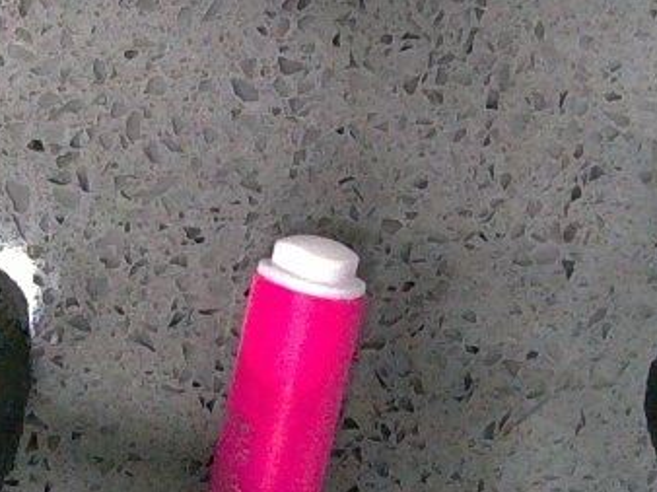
Q: in the tool frame, how should the end effector translate to align with the pink pen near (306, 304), in centimetres?
Answer:
Left 0.4 cm; up 0.9 cm.
How far does the pink pen lie from the point of view of this shot?
(a) 4.7 cm
(b) 9.7 cm
(c) 6.8 cm
(d) 3.3 cm
Answer:
b
